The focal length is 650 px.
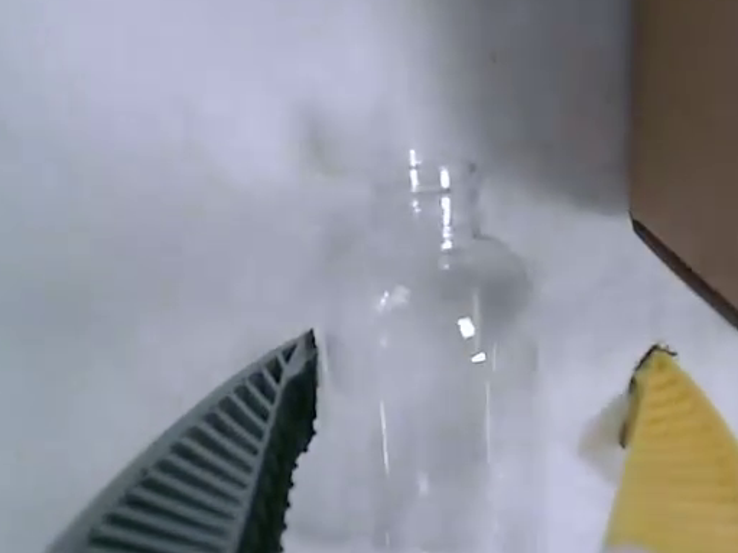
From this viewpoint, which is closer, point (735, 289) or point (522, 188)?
point (735, 289)

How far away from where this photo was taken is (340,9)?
0.126m

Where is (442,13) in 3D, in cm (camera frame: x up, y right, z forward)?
(5.1, 1.4, 12.5)

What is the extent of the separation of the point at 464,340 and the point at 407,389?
0.018m

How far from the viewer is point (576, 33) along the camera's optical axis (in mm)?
124

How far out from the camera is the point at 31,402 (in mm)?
160

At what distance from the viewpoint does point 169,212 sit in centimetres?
14.2

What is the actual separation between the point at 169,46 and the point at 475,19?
61mm

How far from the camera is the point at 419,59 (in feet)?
0.419

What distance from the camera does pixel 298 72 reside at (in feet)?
0.426

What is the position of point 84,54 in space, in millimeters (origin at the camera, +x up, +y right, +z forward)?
(45, -58, 132)

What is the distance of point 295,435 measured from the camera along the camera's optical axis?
4.50 inches

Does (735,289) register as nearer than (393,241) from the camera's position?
Yes

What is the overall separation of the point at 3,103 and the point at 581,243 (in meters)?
0.125

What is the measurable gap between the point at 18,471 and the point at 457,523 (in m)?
0.112

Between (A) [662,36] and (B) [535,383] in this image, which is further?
(B) [535,383]

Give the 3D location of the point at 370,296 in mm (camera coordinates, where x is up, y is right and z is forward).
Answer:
(-5, 0, 146)

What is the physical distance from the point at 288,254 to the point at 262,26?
0.047 meters

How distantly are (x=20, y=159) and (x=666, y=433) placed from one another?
5.36 inches

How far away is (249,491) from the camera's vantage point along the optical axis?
0.093m

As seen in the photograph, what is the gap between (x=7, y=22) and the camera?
5.14 inches
